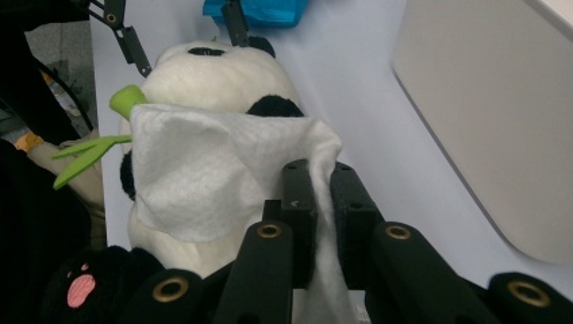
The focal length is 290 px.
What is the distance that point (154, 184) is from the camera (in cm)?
9.6

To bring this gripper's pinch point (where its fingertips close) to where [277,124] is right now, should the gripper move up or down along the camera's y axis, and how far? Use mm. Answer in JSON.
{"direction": "up", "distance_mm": 20}

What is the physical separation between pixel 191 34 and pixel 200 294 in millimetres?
378

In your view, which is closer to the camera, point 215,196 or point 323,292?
point 323,292

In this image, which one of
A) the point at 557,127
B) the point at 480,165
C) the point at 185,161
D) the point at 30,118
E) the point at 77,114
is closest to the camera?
the point at 185,161

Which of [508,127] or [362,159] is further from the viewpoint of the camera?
[362,159]

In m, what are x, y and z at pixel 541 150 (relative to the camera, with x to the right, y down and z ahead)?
(0.153, -0.007, 0.175)

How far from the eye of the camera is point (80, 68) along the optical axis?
132.1cm

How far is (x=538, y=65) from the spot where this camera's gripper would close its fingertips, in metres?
0.150

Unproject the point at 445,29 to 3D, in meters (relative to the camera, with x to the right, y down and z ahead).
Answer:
(0.119, -0.100, 0.219)

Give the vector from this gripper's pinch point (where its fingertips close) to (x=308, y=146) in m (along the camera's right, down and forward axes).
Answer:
(0.000, -0.013, 0.002)

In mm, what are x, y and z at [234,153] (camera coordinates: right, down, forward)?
(-17, -3, 98)

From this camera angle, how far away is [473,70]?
0.205 metres

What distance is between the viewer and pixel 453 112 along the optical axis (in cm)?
24.0

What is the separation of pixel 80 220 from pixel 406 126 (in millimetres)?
388

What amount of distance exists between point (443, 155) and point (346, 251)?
0.237 meters

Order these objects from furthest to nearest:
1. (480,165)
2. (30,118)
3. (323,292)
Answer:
(30,118), (480,165), (323,292)

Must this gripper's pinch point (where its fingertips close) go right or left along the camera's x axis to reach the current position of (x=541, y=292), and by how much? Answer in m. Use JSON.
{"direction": "right", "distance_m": 0.037}

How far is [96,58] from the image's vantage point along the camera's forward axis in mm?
354

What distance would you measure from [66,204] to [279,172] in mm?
359

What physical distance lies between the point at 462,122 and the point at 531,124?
0.192 ft

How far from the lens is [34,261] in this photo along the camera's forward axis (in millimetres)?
291

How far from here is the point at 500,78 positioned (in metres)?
0.186

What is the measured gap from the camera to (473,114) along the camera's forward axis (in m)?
0.219

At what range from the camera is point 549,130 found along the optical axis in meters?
0.167

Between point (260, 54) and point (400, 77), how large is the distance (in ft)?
0.548

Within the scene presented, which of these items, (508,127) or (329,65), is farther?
(329,65)
